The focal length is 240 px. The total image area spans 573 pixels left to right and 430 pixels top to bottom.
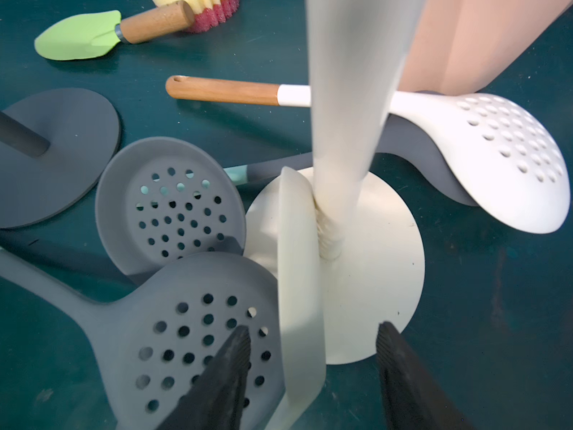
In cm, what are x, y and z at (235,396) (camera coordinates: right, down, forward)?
(-1.6, 5.5, 8.4)

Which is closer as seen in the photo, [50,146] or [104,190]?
[104,190]

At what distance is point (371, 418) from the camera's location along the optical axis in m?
0.153

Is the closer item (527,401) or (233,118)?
(527,401)

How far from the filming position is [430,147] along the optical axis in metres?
0.158

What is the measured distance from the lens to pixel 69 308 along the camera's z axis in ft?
0.490

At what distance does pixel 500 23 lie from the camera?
144 millimetres

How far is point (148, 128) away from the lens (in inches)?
9.68

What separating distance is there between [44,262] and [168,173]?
0.413 feet

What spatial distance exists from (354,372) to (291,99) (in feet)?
0.637

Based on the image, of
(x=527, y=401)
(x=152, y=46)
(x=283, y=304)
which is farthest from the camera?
(x=152, y=46)

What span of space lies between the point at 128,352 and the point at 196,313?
3.6cm

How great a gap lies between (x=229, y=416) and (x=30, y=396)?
18.0 centimetres

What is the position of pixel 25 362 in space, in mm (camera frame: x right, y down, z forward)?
(-173, 91, 183)

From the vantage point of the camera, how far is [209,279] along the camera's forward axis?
14.5 cm

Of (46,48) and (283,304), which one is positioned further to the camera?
(46,48)

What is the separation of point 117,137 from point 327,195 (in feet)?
0.756

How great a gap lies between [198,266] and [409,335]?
14.6 cm

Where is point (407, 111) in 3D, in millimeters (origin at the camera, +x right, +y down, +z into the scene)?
(85, -68, 161)

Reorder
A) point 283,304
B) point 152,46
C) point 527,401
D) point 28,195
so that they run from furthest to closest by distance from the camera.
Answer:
point 152,46
point 28,195
point 527,401
point 283,304

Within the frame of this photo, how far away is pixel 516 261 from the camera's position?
0.569 ft

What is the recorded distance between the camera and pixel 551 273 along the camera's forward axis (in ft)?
0.553

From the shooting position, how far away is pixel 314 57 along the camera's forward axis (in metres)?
0.059
